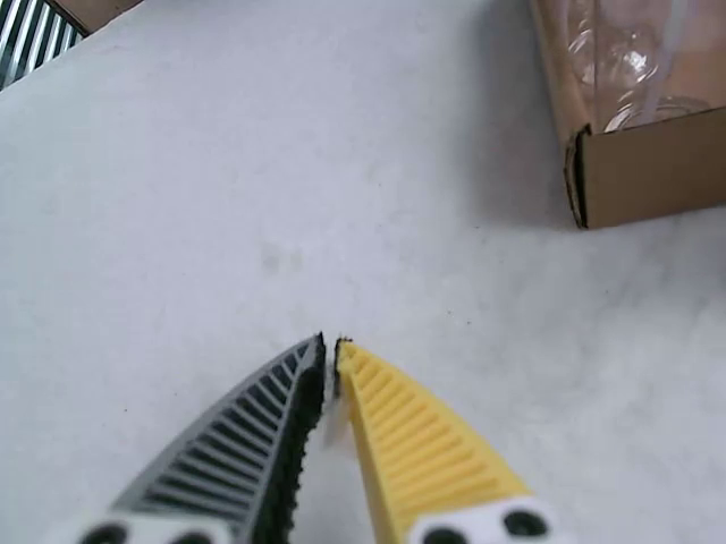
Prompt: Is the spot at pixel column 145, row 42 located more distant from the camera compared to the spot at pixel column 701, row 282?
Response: yep

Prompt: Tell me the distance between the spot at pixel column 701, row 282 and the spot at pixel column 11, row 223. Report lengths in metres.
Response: about 0.388 m

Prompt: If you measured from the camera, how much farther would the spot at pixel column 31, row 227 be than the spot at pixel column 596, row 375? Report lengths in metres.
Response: about 0.176 m

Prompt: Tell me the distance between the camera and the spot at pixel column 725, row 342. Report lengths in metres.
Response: about 0.145 m

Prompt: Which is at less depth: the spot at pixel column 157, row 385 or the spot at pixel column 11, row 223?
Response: the spot at pixel column 157, row 385

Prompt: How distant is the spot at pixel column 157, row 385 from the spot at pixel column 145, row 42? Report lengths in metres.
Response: about 0.280 m

